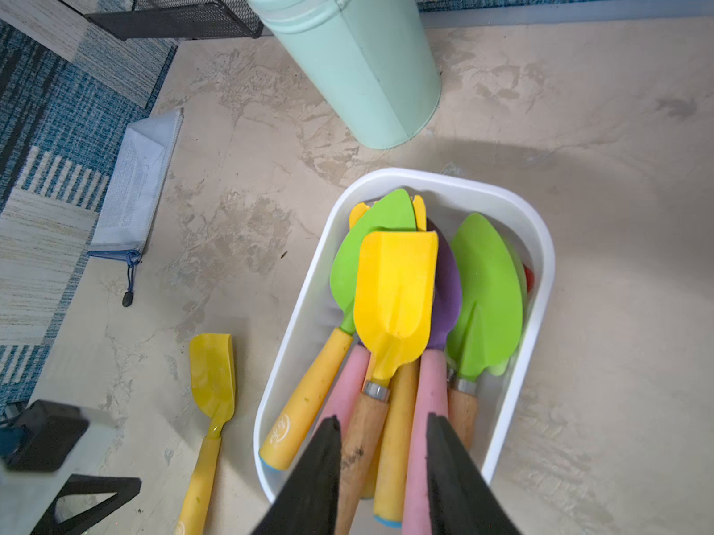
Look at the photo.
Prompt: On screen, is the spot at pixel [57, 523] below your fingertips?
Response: Yes.

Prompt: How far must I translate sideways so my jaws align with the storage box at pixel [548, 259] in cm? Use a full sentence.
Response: Centering the tool tip on the storage box at pixel [548, 259] calls for a sideways translation of 9.5 centimetres to the right.

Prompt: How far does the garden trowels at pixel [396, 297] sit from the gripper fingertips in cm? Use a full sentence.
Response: The distance separating the garden trowels at pixel [396, 297] from the fingertips is 12.8 centimetres.

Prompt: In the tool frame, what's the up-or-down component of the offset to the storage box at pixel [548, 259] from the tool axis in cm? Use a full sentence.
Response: Looking through the wrist camera, the vertical separation between the gripper's forward line and the storage box at pixel [548, 259] is 1.3 centimetres up.

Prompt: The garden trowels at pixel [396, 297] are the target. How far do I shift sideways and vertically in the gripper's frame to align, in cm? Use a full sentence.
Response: The gripper should go 0.9 centimetres to the right and 3.0 centimetres down.

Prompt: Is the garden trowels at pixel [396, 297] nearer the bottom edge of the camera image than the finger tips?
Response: No.

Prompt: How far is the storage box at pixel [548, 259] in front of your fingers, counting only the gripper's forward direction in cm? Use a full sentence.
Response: Ignoring sideways offset, the storage box at pixel [548, 259] is ahead of the fingertips along the gripper's pointing direction by 9.5 centimetres.

